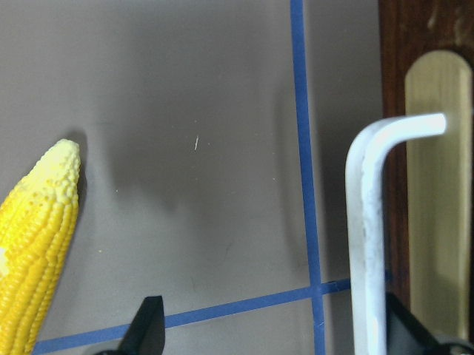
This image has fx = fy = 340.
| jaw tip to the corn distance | 13.6cm |
